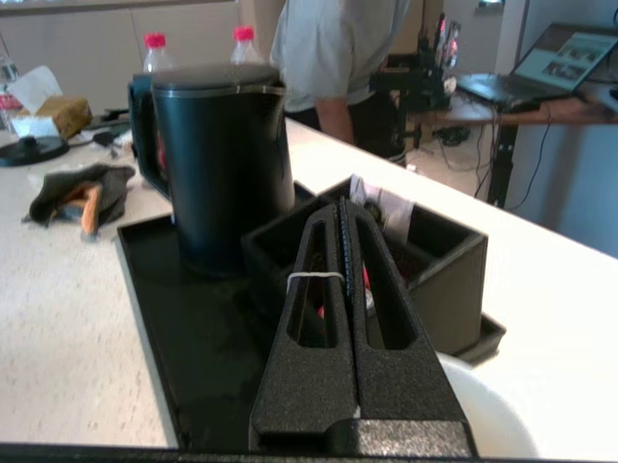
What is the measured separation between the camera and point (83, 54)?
5.854 ft

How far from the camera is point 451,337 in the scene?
27.9 cm

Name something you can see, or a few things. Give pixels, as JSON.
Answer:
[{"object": "white string", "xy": [314, 274]}]

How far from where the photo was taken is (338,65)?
1.028 m

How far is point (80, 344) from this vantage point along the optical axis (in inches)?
13.76

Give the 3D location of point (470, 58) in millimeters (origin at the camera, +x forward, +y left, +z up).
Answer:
(3057, -1193, 1278)

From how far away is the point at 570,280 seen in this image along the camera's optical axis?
380 millimetres

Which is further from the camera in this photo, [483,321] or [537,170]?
[537,170]

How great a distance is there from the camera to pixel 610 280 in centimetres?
37.5

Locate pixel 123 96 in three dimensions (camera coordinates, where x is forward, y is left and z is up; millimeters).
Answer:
(1913, 867, 629)

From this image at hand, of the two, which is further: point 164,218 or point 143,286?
point 164,218

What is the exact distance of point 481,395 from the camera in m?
0.174

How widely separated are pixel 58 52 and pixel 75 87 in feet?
0.483

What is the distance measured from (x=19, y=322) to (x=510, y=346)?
430mm

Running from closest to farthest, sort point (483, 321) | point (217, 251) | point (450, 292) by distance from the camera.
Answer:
1. point (450, 292)
2. point (483, 321)
3. point (217, 251)

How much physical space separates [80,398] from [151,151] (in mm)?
276

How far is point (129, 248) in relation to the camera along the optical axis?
479 millimetres

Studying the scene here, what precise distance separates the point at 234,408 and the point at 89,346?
153mm
